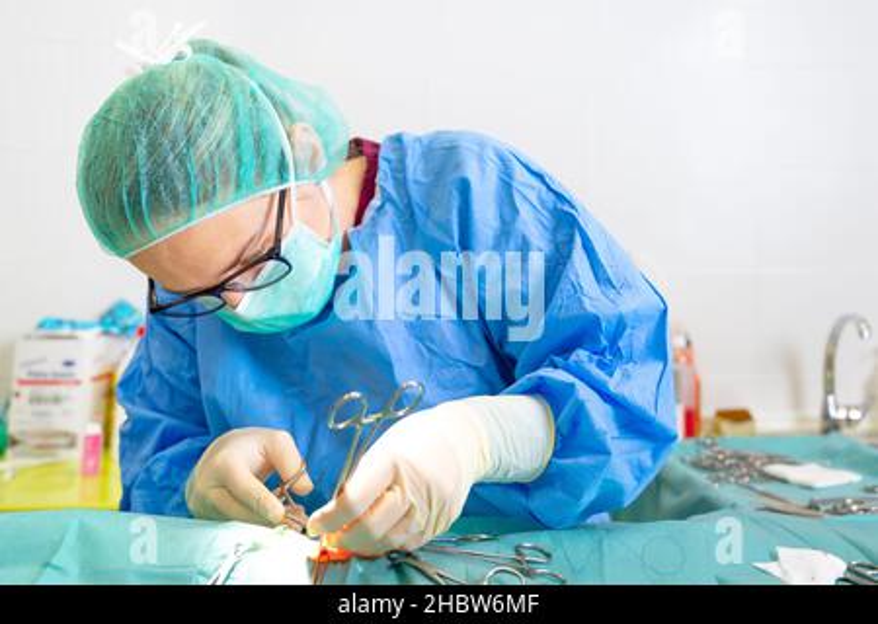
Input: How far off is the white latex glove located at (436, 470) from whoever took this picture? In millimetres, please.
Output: 1054 mm
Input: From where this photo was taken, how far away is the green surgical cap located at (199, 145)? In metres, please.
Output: 1.114 m
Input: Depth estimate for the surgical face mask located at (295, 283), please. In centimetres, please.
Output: 119.9 cm
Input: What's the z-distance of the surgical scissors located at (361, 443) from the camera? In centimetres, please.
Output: 119.5 cm
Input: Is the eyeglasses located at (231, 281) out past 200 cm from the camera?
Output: No
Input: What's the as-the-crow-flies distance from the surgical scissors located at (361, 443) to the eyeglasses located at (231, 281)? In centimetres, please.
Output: 19.1 cm
